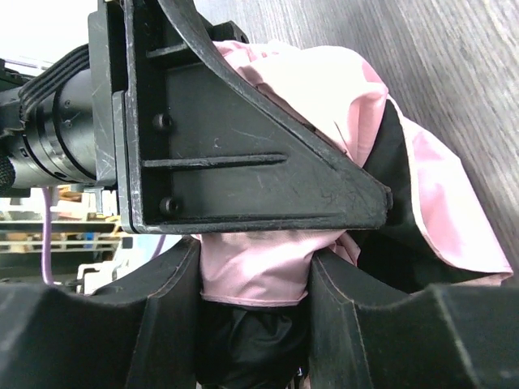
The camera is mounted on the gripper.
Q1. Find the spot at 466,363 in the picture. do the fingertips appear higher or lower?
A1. Higher.

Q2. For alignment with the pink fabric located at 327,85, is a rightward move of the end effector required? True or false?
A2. True.

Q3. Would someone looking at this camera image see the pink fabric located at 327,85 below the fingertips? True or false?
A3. False.

